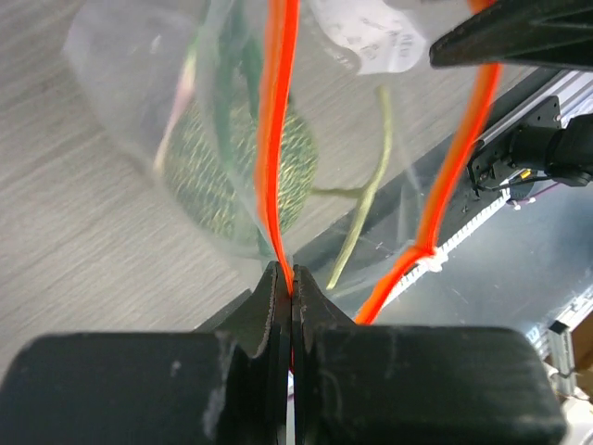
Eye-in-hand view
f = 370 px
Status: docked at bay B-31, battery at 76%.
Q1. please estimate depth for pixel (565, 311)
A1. 80.1 cm

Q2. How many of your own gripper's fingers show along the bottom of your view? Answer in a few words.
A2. Two fingers

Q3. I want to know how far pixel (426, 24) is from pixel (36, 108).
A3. 41.9 cm

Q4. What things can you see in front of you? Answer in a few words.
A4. Clear bag with orange edges, green netted oval object, pale green stalk, wood-look surface, another black gripper

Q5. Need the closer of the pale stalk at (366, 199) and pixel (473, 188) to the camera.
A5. the pale stalk at (366, 199)

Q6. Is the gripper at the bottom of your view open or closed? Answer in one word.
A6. Closed

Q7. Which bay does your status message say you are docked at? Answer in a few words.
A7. Bay B-31

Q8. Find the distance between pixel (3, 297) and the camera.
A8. 32.2 cm

